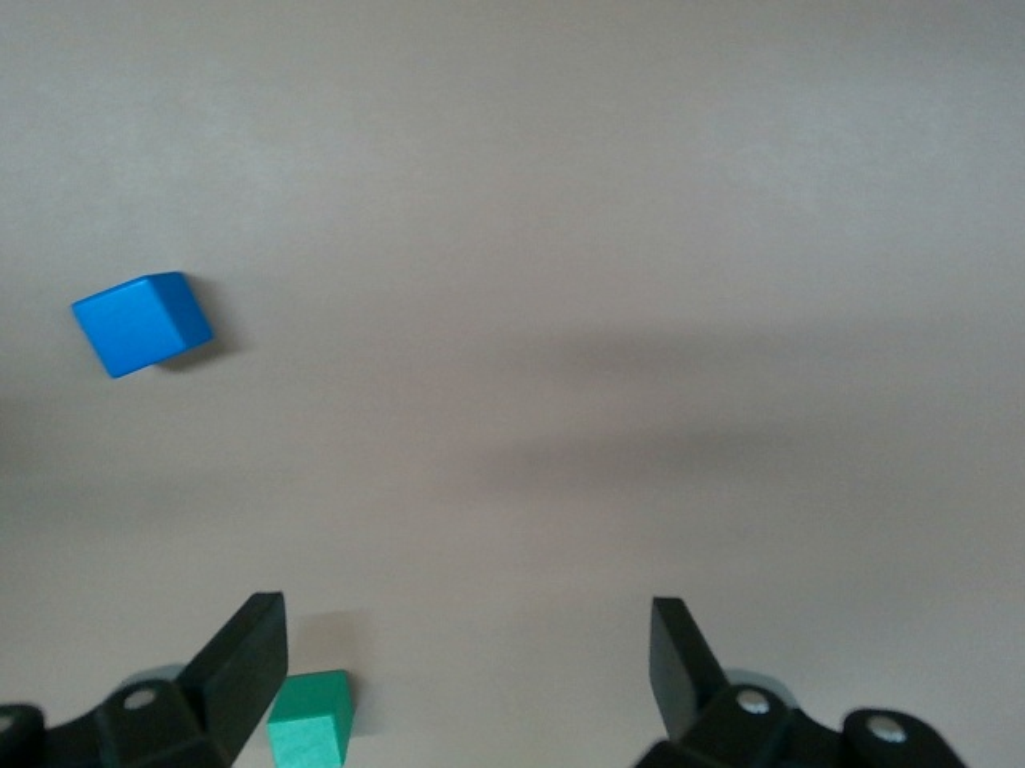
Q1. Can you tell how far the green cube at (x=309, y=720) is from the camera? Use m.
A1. Roughly 0.448 meters

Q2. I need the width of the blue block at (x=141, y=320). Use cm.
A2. Roughly 6.7 centimeters

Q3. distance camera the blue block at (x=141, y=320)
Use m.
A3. Roughly 0.366 meters

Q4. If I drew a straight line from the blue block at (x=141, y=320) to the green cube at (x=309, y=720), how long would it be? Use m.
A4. Roughly 0.304 meters

